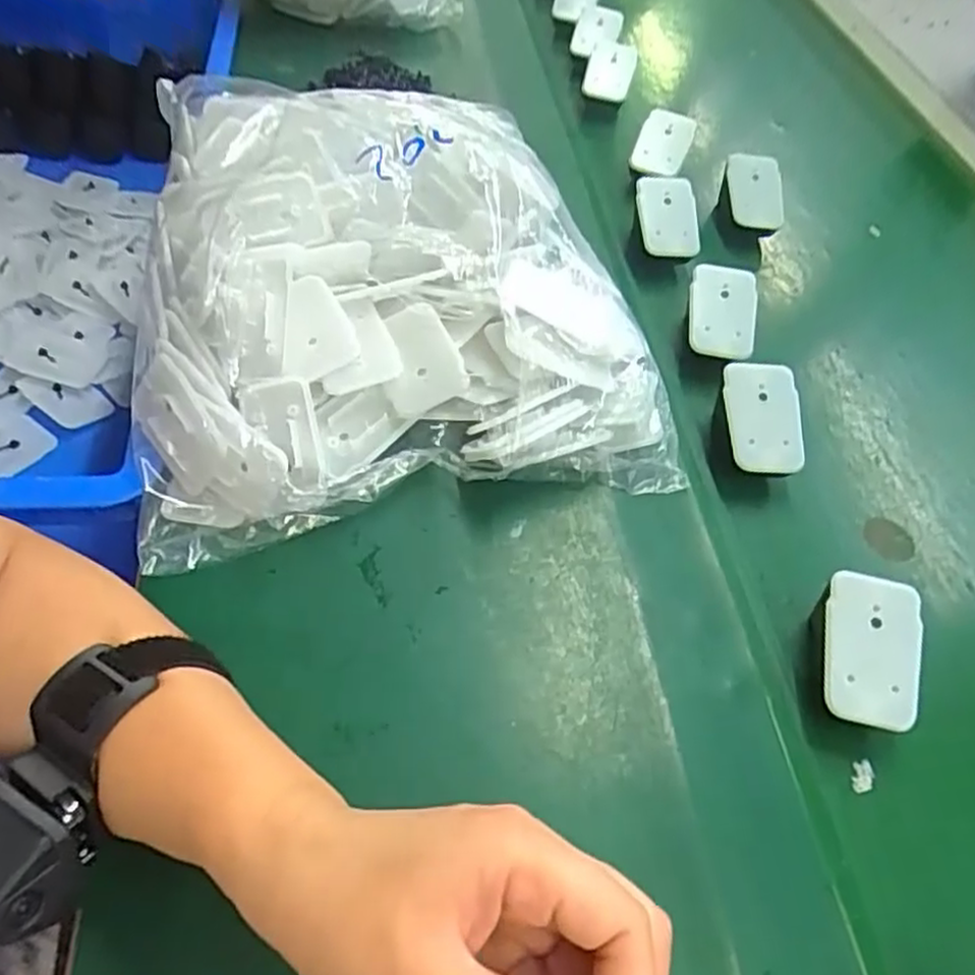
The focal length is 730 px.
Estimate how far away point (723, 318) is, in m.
0.474
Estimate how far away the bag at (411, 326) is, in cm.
43.7
